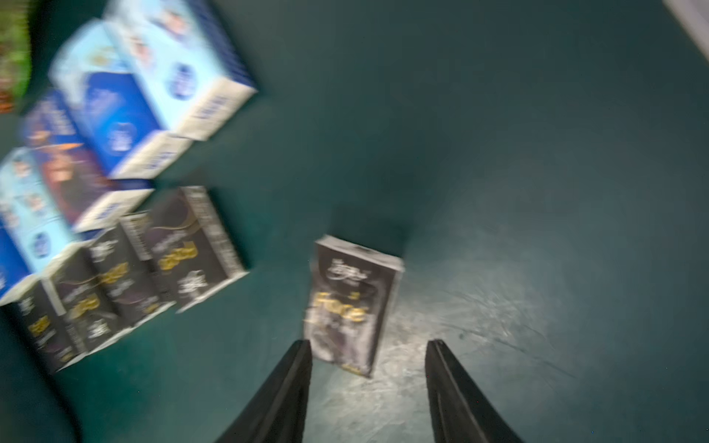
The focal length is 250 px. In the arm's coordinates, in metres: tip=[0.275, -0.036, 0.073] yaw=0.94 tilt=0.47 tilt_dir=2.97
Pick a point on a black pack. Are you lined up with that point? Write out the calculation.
Black pack: pixel (355, 274)
Going straight down, the gripper lands at: (372, 322)
Offset right in the picture ≈ -0.009 m
Offset up in the picture ≈ 0.022 m
Picture right, in the arm's axes = (cos(yaw), sin(yaw)) = (cos(0.94), sin(0.94)) = (0.590, 0.808)
Picture up, in the arm's axes = (-sin(yaw), cos(yaw)) = (-0.808, 0.590)
Move = offset right × picture right + offset up × picture up = -0.009 × (0.590, 0.808) + 0.022 × (-0.808, 0.590) = (-0.023, 0.006) m
Target = tip + move = (0.275, -0.036) + (-0.023, 0.006) = (0.252, -0.030) m
Distance to move = √((-0.023)² + 0.006²) = 0.024 m
Lined up (within 0.02 m)? 0.024 ≥ 0.02, so no
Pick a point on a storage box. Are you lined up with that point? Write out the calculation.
Storage box: pixel (195, 82)
Going straight down, the gripper lands at: (372, 322)
Offset right in the picture ≈ -0.099 m
Offset up in the picture ≈ 0.118 m
Picture right, in the arm's axes = (cos(yaw), sin(yaw)) = (cos(0.94), sin(0.94)) = (0.590, 0.808)
Picture up, in the arm's axes = (-sin(yaw), cos(yaw)) = (-0.808, 0.590)
Move = offset right × picture right + offset up × picture up = -0.099 × (0.590, 0.808) + 0.118 × (-0.808, 0.590) = (-0.154, -0.010) m
Target = tip + move = (0.275, -0.036) + (-0.154, -0.010) = (0.121, -0.046) m
Distance to move = √((-0.154)² + (-0.010)²) = 0.154 m
Lined up (within 0.02 m)? 0.154 ≥ 0.02, so no
